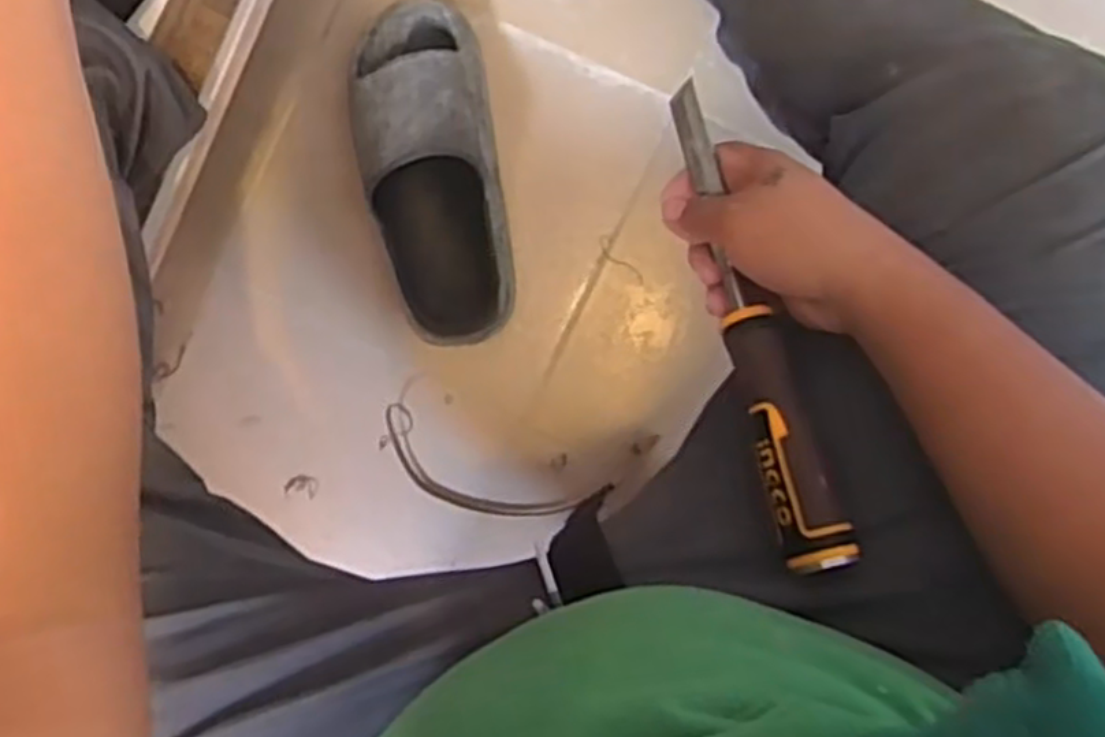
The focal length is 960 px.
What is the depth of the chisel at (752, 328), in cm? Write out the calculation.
Edges: (684, 82), (827, 573)
Real span ≈ 26.3 cm
Span in pixels = √((827 − 684)² + (573 − 82)²) = 511 px
Distance = focal length × real span ÷ span in pixels = 960 × 26.3 ÷ 511 = 49.4 cm
